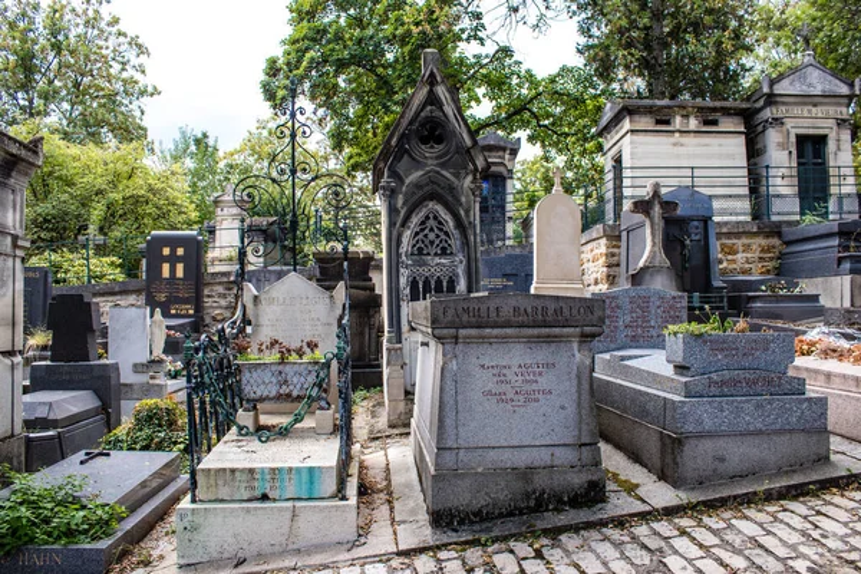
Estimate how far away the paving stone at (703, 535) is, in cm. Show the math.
Opposite edges: (686, 530), (720, 543)
Actual span ≈ 21.4 cm
Span in the image = √((720 − 686)² + (543 − 530)²) = 36 px
Focal length ≈ 550 px
Depth = focal length × actual span / span in the image = 550 × 21.4 / 36 = 326.9 cm
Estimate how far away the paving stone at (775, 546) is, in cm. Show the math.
Opposite edges: (759, 536), (793, 557)
Actual span ≈ 22.2 cm
Span in the image = √((793 − 759)² + (557 − 536)²) = 40 px
Depth = focal length × actual span / span in the image = 550 × 22.2 / 40 = 305.2 cm
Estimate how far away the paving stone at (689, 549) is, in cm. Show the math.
Opposite edges: (674, 537), (698, 558)
Actual span ≈ 18.6 cm
Span in the image = √((698 − 674)² + (558 − 537)²) = 32 px
Depth = focal length × actual span / span in the image = 550 × 18.6 / 32 = 319.7 cm
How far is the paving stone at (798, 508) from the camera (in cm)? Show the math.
Opposite edges: (782, 501), (812, 515)
Actual span ≈ 21.7 cm
Span in the image = √((812 − 782)² + (515 − 501)²) = 33 px
Depth = focal length × actual span / span in the image = 550 × 21.7 / 33 = 361.7 cm
